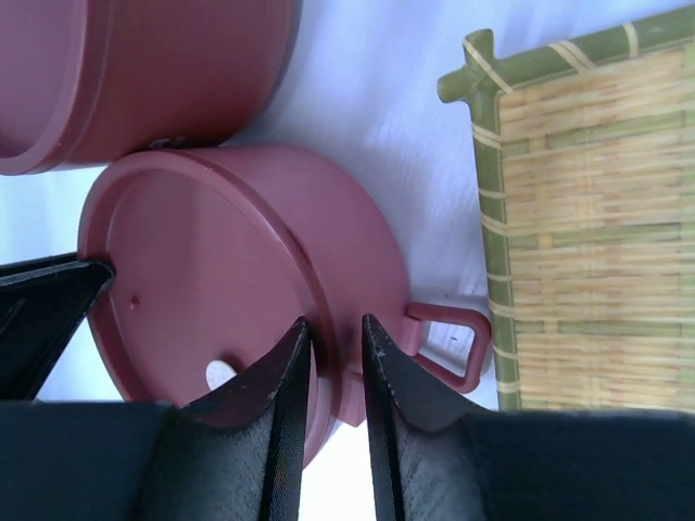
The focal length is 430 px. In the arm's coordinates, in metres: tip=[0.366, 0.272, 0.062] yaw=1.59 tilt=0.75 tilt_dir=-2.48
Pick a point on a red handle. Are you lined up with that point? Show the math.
Red handle: at (471, 319)
Spot straight below the gripper: (336, 321)
Error right in the image: about 0.037 m
Error up in the image: about -0.010 m
Image right, in the arm's axes = (cos(yaw), sin(yaw)) = (cos(1.59), sin(1.59)) = (-0.019, 1.000)
Image up, in the arm's axes = (-sin(yaw), cos(yaw)) = (-1.000, -0.019)
Move = error right * image right + error up * image up = 0.037 * (-0.019, 1.000) + (-0.010) * (-1.000, -0.019) = (0.009, 0.037) m
Target = tip + move = (0.366, 0.272) + (0.009, 0.037) = (0.375, 0.309) m
Distance to move = sqrt(0.009^2 + 0.037^2) = 0.038 m
Lined up (within 0.02 m)? 0.038 >= 0.02, so no
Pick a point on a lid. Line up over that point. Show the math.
Lid: at (213, 281)
Spot straight below the gripper: (336, 321)
Error right in the image: about -0.061 m
Error up in the image: about 0.003 m
Image right, in the arm's axes = (cos(yaw), sin(yaw)) = (cos(1.59), sin(1.59)) = (-0.019, 1.000)
Image up, in the arm's axes = (-sin(yaw), cos(yaw)) = (-1.000, -0.019)
Move = error right * image right + error up * image up = -0.061 * (-0.019, 1.000) + 0.003 * (-1.000, -0.019) = (-0.002, -0.061) m
Target = tip + move = (0.366, 0.272) + (-0.002, -0.061) = (0.364, 0.211) m
Distance to move = sqrt((-0.002)^2 + (-0.061)^2) = 0.061 m
Lined up before the move (within 0.02 m)? 0.061 >= 0.02, so no
